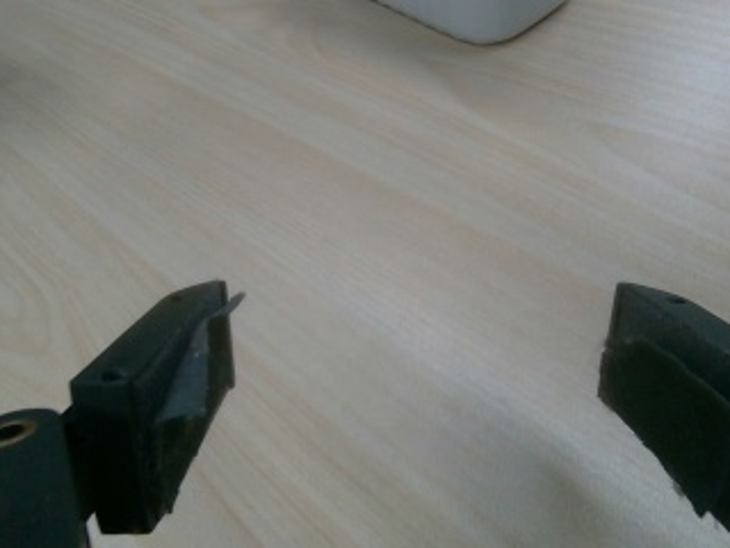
Distance of the spot at [623, 293] from the lens, in m?
0.089 metres.
So how far away from us is the spot at [226, 231] in this picture, in m?
0.197 metres.
So how far away from us is the spot at [204, 304] in this picture, in m?
0.087 metres.
Tell me if the spot at [226, 439] is beyond 0.08 metres from the camera. Return a boolean.
True
Which is at less depth: the spot at [183, 384] or the spot at [263, 172]?
The spot at [183, 384].
Please report the distance between the lens and the spot at [265, 361]. In m, please.
0.163 metres.
